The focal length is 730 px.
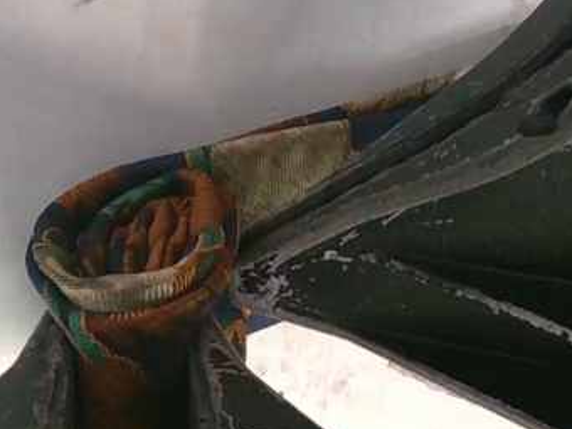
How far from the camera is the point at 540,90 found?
11.9 centimetres

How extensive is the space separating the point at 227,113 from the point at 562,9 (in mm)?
77

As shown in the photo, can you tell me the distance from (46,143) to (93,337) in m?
0.061

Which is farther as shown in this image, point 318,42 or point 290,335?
point 290,335

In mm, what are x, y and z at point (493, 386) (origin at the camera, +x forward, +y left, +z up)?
(144, -38, -32)

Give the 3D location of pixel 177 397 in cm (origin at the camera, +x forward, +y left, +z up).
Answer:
(11.9, 1.8, -3.1)

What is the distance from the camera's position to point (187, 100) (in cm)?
17.2

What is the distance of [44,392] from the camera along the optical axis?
9.1cm

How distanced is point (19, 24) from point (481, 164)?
0.095 m

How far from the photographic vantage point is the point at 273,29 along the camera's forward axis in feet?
0.589

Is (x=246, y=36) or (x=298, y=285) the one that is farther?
(x=246, y=36)

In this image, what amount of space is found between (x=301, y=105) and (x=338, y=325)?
65mm

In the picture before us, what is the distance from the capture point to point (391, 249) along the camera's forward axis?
0.136m

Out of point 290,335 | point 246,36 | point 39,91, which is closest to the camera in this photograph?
point 39,91

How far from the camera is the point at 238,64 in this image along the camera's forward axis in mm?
177

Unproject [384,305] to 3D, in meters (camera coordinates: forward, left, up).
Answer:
(0.144, -0.018, -0.018)

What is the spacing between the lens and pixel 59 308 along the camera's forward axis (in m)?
0.114

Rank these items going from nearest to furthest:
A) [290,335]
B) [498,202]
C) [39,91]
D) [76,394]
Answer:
[76,394] → [498,202] → [39,91] → [290,335]

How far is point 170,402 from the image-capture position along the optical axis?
119 millimetres

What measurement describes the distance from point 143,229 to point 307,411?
0.353ft

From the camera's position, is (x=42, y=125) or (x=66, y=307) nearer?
(x=66, y=307)

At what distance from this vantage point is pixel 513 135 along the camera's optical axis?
11.6 centimetres

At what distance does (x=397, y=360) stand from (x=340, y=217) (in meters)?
0.033
